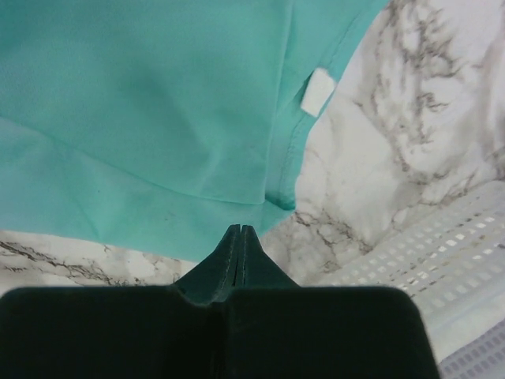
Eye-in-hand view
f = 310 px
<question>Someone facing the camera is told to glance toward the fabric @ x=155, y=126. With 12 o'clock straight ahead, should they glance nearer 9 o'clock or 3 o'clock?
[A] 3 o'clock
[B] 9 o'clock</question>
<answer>[A]</answer>
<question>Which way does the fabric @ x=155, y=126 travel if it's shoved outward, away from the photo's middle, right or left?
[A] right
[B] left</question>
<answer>[B]</answer>
